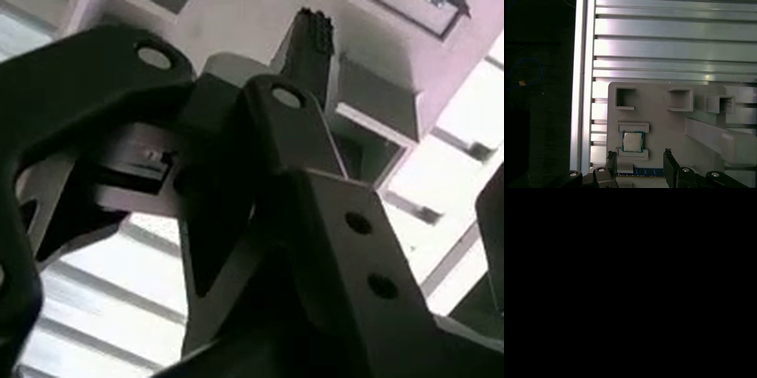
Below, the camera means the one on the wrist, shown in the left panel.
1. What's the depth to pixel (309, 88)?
about 12.7 centimetres
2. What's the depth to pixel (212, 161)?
about 10.9 centimetres
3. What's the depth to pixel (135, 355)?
about 40.3 centimetres
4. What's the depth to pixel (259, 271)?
about 9.5 centimetres
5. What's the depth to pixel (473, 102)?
about 29.1 centimetres
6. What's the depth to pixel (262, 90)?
about 11.3 centimetres
